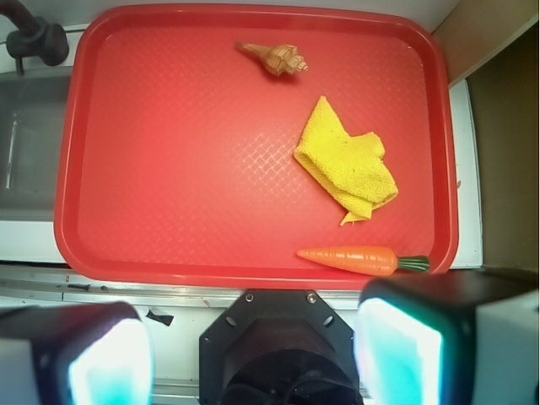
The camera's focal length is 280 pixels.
(1) Q: distance between point <12, 283> and the shell at <274, 57>? Round it.
Solution: Approximately 37 cm
(2) Please report the distance between the lens and point <332, 236>. Round it.
Solution: Approximately 29 cm
(3) I want to know how far point <390, 94> is from the camera. Round it.
Solution: Approximately 30 cm
(4) Let me know the depth of point <202, 64>. Round it.
Solution: Approximately 30 cm
(5) Give me the depth of point <12, 283>. Round it.
Solution: Approximately 29 cm
(6) Camera distance of the shell at <274, 57>? Round it.
Solution: Approximately 27 cm
(7) Estimate the distance from the camera to point <300, 30>. Round it.
Solution: Approximately 31 cm
